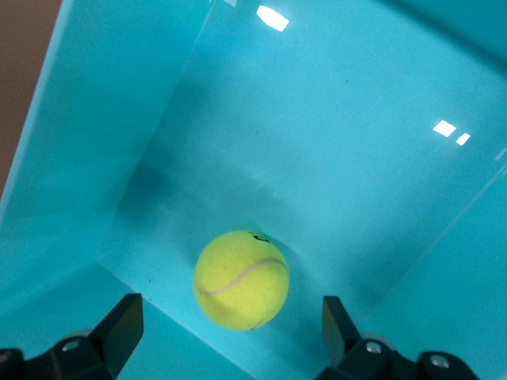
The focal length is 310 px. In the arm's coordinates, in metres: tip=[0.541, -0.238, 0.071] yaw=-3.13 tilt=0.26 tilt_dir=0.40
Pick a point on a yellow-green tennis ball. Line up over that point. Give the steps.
Yellow-green tennis ball: pixel (242, 271)
Where the gripper would land: (244, 285)
Gap right in the picture ≈ -0.002 m
Gap up in the picture ≈ 0.008 m
Picture right, in the arm's axes = (cos(yaw), sin(yaw)) = (cos(-3.13), sin(-3.13)) = (-1.000, -0.012)
Picture up, in the arm's axes = (-sin(yaw), cos(yaw)) = (0.012, -1.000)
Move = gap right × picture right + gap up × picture up = -0.002 × (-1.000, -0.012) + 0.008 × (0.012, -1.000) = (0.002, -0.008) m
Goal = tip + move = (0.541, -0.238) + (0.002, -0.008) = (0.543, -0.246) m
Length of the move = √(0.002² + (-0.008)²) = 0.008 m
Lined up before moving (within 0.02 m)? 0.008 < 0.02, so yes
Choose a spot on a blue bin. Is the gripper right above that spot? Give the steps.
Blue bin: pixel (342, 134)
Where the gripper would land: (244, 285)
Gap right in the picture ≈ 0.054 m
Gap up in the picture ≈ 0.086 m
Picture right, in the arm's axes = (cos(yaw), sin(yaw)) = (cos(-3.13), sin(-3.13)) = (-1.000, -0.012)
Picture up, in the arm's axes = (-sin(yaw), cos(yaw)) = (0.012, -1.000)
Move = gap right × picture right + gap up × picture up = 0.054 × (-1.000, -0.012) + 0.086 × (0.012, -1.000) = (-0.053, -0.087) m
Goal = tip + move = (0.541, -0.238) + (-0.053, -0.087) = (0.488, -0.325) m
Length of the move = √((-0.053)² + (-0.087)²) = 0.102 m
Lined up (within 0.02 m)? 0.102 ≥ 0.02, so no
